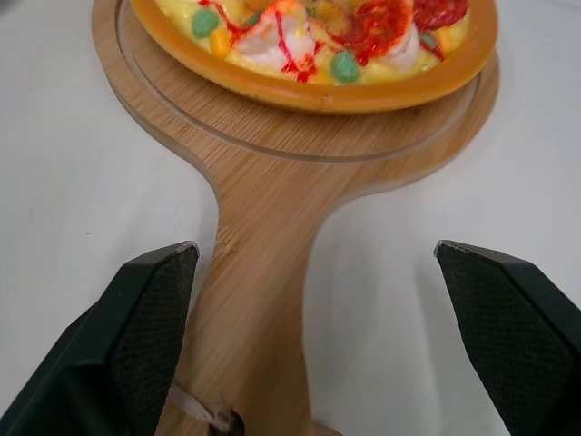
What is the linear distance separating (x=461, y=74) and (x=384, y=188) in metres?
0.06

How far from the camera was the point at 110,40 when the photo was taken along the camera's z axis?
0.476ft

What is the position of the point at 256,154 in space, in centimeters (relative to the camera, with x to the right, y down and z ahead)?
(-1.3, -2.3, 12.7)

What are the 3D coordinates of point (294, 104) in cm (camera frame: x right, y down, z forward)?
(0.1, -3.9, 12.2)

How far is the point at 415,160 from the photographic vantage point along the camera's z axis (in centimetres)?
13.9

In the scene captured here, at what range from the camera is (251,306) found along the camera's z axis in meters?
0.10

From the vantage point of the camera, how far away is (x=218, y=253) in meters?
0.11

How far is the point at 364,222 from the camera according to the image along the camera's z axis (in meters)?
0.13

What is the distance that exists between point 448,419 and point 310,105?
0.11 metres

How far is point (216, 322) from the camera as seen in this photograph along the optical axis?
0.322 ft

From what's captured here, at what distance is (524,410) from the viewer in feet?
0.22

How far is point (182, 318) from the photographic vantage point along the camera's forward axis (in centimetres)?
9.4

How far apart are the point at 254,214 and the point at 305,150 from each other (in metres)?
0.03

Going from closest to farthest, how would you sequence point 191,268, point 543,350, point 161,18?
1. point 543,350
2. point 191,268
3. point 161,18

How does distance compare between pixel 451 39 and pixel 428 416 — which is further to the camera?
pixel 451 39

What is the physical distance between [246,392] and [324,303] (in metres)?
0.04

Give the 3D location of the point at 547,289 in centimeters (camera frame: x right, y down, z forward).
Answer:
(5.0, 1.4, 6.9)

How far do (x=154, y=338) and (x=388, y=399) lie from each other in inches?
2.82

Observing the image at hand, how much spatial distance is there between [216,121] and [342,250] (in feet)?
0.22

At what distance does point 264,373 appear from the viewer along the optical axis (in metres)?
0.09

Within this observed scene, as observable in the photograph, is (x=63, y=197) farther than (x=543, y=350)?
Yes

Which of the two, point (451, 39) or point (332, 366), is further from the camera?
point (451, 39)

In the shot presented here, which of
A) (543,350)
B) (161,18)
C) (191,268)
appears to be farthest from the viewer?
(161,18)
